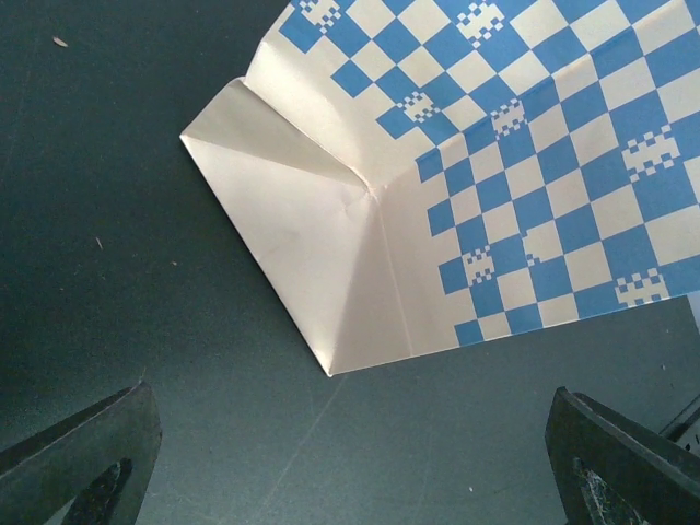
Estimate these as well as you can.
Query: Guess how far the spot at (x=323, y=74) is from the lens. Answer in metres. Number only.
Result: 0.153
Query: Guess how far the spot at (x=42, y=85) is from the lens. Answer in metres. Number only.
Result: 0.187
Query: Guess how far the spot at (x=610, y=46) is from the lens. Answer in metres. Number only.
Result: 0.120
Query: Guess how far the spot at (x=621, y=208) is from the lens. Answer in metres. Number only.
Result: 0.113
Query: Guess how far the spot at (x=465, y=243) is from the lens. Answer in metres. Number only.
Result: 0.153
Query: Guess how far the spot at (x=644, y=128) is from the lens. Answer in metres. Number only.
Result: 0.110
